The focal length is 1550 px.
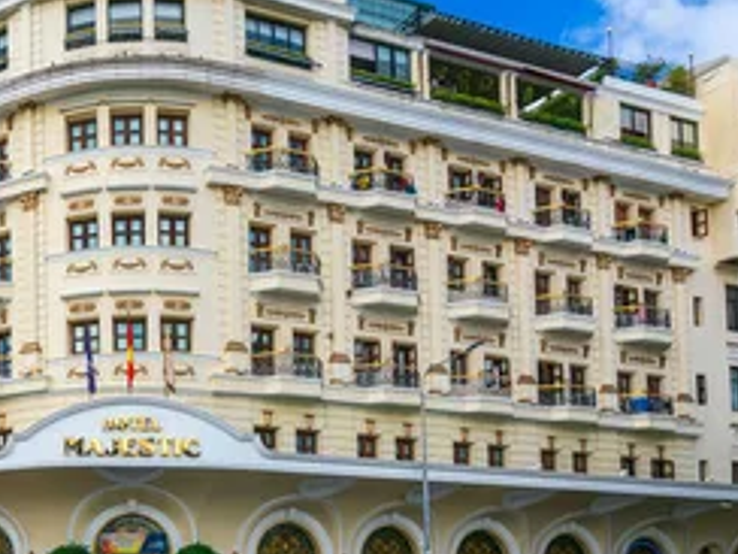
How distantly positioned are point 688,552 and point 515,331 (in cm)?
1076

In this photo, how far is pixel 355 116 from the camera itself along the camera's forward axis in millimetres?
50370

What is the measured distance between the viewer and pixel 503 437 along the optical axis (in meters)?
52.9

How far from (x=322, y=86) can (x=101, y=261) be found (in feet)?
30.8

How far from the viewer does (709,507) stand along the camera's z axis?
5678cm

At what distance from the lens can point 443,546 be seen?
50.9 metres

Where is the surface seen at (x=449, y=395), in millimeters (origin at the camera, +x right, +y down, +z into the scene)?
(2533, 3787, 51534)

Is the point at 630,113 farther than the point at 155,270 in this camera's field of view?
Yes

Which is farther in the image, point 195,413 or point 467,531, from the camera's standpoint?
point 467,531

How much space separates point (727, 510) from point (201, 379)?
2211 cm

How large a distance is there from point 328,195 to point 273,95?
384 cm

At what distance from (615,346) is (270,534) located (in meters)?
15.9

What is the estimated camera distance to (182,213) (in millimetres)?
46095

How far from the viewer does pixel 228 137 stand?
4718 centimetres

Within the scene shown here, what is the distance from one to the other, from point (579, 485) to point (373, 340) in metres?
7.80

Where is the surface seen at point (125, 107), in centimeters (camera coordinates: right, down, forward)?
(-733, -511, 4639)

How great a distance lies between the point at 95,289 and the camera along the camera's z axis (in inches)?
1773

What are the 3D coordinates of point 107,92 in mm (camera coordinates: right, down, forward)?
(-7868, -5554, 46225)

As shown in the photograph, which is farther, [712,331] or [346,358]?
[712,331]

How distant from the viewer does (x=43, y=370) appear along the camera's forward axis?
150 ft

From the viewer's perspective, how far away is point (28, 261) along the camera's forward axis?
154 feet
